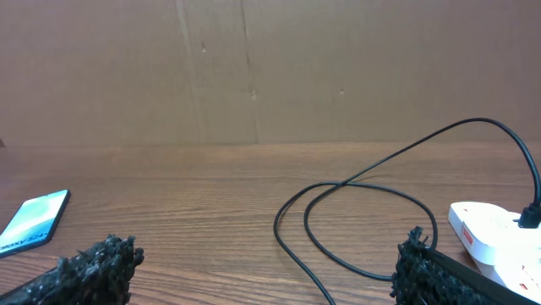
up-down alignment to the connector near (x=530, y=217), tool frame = Down 9.2 cm
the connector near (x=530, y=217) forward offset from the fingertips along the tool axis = 13.7 cm
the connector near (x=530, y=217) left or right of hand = Right
